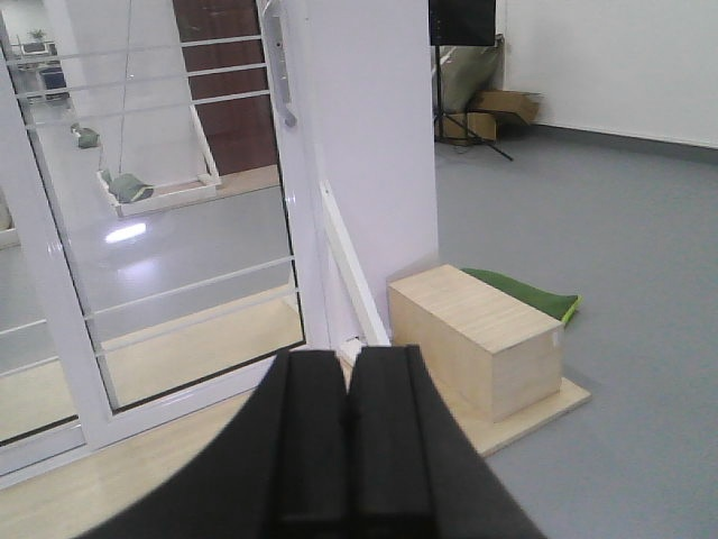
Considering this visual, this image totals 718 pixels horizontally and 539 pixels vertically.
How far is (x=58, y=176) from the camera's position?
130.2 cm

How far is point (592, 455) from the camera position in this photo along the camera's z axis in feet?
4.291

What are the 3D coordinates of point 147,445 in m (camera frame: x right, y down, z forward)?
(-0.519, 0.525, 1.466)

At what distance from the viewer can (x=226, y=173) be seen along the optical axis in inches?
58.19

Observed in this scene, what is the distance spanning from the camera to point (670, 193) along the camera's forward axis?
9.242ft

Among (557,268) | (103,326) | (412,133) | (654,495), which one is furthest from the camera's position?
(557,268)

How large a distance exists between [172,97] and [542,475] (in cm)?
124.6

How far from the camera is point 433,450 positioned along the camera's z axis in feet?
0.282

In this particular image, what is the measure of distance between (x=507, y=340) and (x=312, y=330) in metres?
0.597

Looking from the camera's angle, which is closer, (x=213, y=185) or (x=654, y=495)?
(x=654, y=495)

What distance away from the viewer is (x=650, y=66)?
3.337 meters

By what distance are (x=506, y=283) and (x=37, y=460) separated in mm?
1540

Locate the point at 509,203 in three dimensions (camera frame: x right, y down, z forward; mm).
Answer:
(877, -222, 2962)

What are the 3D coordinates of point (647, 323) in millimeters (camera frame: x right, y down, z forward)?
(966, 251, 1786)

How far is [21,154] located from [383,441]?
4.497 ft

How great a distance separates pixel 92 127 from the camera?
1306 mm

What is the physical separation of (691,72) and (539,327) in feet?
8.334

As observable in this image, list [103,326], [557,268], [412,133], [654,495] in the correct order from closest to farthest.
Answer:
[654,495], [103,326], [412,133], [557,268]

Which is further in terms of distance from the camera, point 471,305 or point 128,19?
point 471,305

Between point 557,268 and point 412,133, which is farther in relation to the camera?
point 557,268

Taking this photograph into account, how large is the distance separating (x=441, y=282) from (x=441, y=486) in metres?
1.662

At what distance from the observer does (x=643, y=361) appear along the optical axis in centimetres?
161.5

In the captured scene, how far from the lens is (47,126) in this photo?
4.139ft
